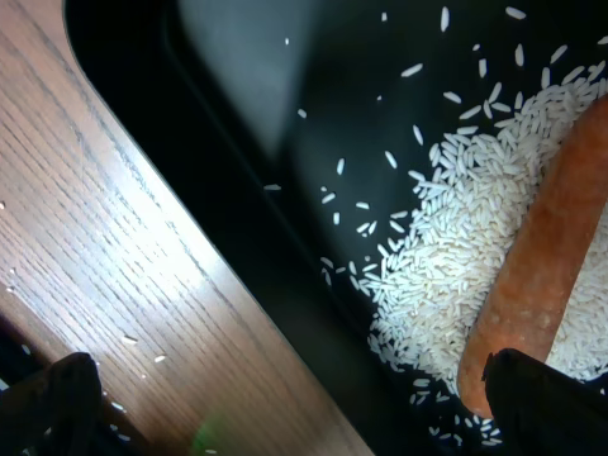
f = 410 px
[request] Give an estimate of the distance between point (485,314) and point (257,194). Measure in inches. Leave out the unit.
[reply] 3.9
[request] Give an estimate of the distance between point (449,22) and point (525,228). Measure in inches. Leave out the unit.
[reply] 2.9
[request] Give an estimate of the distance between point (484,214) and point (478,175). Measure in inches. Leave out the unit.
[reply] 0.6
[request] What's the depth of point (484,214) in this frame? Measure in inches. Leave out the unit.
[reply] 6.1
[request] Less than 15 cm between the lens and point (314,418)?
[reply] No.
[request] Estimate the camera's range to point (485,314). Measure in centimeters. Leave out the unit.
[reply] 15.9
